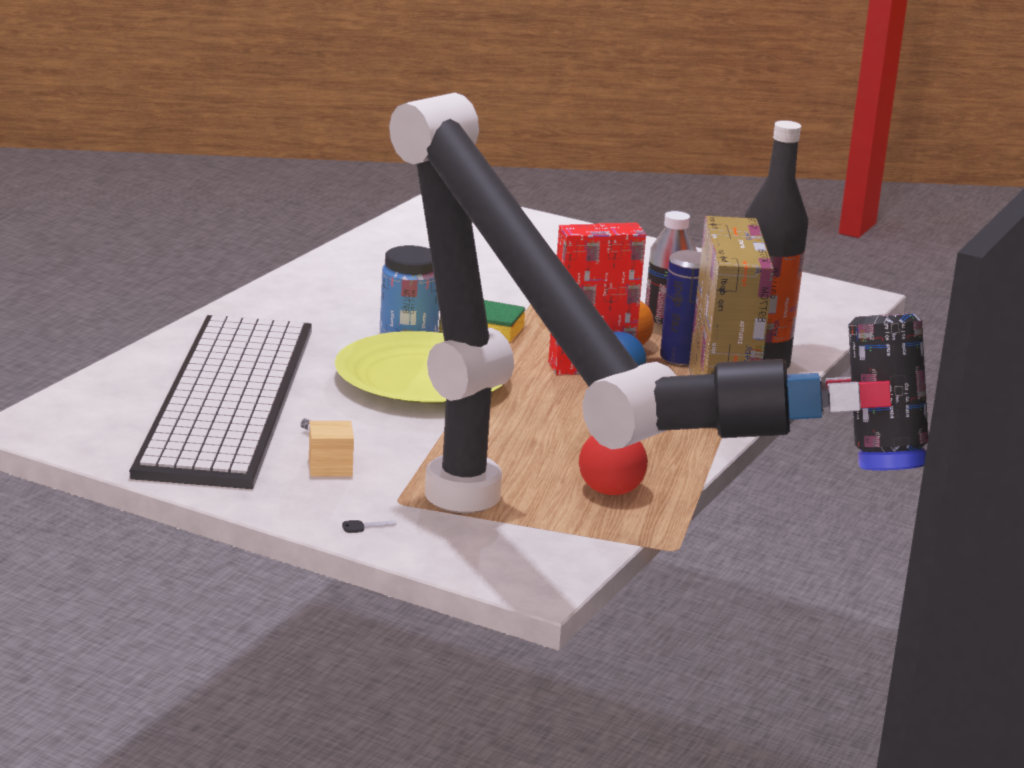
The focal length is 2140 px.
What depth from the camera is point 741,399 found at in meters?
1.78

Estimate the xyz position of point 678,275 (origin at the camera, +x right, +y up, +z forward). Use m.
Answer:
(0.198, 0.129, 2.547)

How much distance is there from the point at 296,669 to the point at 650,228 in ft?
7.18

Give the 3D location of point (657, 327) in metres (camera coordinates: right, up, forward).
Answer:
(0.182, 0.071, 2.680)

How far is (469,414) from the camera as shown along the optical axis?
2.17 meters

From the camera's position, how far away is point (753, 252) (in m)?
2.40

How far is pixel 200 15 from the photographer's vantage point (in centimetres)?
528.2

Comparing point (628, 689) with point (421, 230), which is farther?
point (628, 689)

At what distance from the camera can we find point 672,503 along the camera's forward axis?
2253 mm

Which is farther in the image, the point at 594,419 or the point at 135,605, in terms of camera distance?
the point at 135,605

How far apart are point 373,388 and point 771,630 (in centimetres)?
117.7

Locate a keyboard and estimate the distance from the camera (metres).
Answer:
(223, 403), 2.372 metres

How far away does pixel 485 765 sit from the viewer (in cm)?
300.3

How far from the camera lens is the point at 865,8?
5.39m

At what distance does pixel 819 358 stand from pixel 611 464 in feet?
1.71

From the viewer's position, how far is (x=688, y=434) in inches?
95.09

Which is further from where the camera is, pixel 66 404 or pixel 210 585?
pixel 210 585

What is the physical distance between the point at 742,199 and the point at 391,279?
9.566 feet
